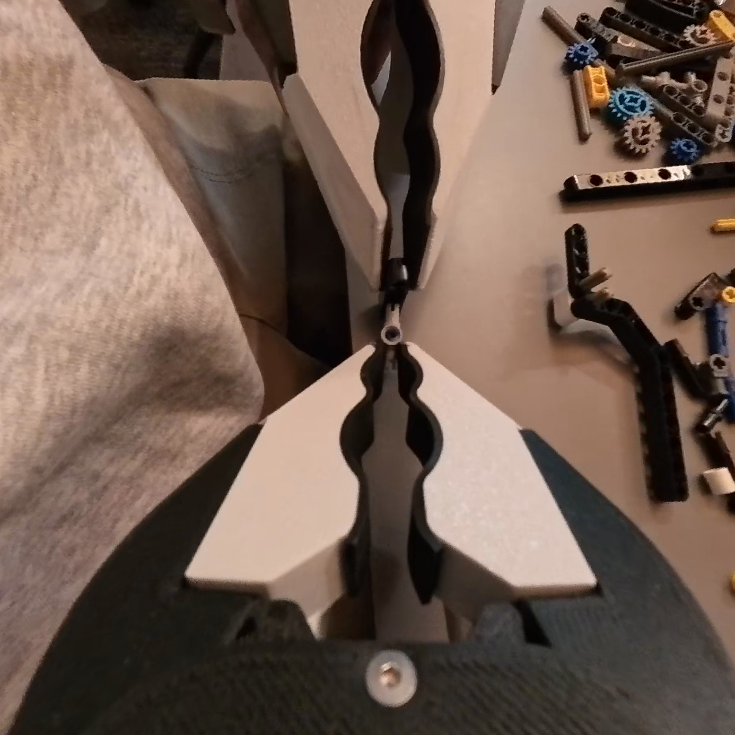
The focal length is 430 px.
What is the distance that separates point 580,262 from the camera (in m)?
0.161

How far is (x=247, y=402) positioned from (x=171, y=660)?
0.336ft

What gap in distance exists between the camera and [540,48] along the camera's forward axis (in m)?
0.217

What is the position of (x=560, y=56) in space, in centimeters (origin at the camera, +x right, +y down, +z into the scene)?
(9.8, -15.6, 21.6)

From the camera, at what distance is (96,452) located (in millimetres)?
127

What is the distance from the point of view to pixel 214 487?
0.081m

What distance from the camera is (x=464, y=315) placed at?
0.168 m

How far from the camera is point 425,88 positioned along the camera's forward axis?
0.442ft

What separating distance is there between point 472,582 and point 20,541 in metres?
0.119

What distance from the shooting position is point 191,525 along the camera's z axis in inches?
2.89

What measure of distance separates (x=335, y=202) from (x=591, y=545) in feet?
0.371

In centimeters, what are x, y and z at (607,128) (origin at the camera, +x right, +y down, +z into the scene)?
(11.5, -11.3, 20.1)

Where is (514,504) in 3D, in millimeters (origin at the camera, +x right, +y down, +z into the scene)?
(26, 25, 74)

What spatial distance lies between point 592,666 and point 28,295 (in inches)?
4.73

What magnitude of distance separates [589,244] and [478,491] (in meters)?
0.147

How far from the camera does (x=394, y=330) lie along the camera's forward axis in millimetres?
146

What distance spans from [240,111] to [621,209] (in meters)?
0.211

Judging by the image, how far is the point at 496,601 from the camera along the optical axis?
63 mm
